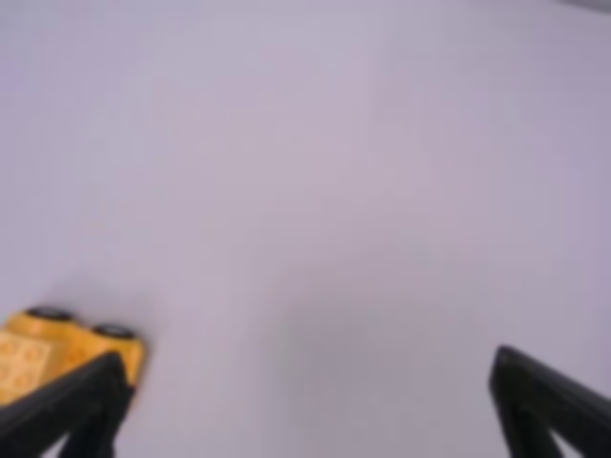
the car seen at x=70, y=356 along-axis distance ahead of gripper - 112 mm.
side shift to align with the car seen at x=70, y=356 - 156 mm to the left.
